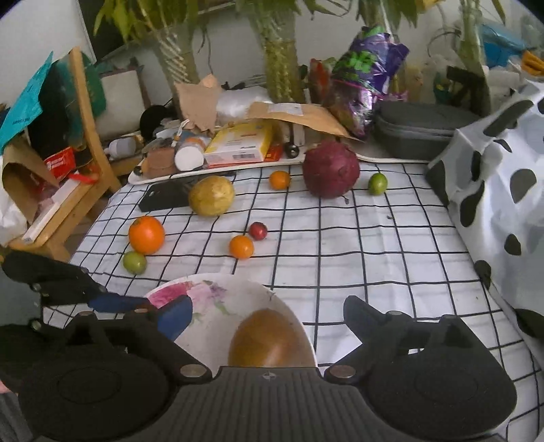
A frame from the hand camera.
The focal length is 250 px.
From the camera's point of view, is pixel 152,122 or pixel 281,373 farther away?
pixel 152,122
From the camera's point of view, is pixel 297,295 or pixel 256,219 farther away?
pixel 256,219
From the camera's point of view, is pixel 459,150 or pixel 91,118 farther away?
pixel 91,118
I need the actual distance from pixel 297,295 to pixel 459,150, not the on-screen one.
about 291mm
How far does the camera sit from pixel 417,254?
about 242mm
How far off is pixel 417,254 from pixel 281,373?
about 243mm
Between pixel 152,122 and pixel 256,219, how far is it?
about 728mm
